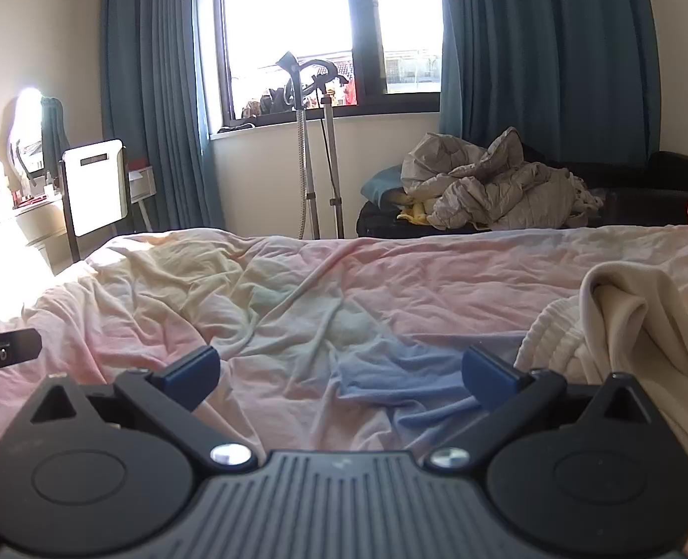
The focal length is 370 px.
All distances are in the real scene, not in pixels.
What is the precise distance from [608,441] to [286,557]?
0.059 metres

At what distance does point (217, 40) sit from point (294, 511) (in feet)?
7.293

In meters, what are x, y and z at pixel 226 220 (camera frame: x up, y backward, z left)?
(0.319, -1.939, 0.638)

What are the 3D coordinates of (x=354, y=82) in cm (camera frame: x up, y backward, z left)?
(98.6, -168.7, -5.3)

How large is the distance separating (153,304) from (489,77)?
5.237ft

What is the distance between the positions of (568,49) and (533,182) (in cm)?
85.0

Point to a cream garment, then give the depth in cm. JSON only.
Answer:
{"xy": [648, 338], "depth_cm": 19.3}

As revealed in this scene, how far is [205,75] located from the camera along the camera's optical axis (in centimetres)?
164.2

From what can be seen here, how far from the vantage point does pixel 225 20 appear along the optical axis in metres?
1.647

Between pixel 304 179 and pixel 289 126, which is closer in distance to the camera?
pixel 304 179

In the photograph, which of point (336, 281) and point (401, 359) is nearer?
point (401, 359)

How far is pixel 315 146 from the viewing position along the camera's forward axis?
1674 mm

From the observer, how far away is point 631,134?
1.372 meters

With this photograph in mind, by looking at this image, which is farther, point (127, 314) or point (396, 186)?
point (396, 186)

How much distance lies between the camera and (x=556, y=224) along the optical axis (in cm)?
109.6

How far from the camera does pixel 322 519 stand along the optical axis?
4.5 centimetres

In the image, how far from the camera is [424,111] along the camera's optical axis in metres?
1.633

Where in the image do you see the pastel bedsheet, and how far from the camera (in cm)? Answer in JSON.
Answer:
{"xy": [324, 297], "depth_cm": 48.5}

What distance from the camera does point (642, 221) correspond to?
90.5 centimetres
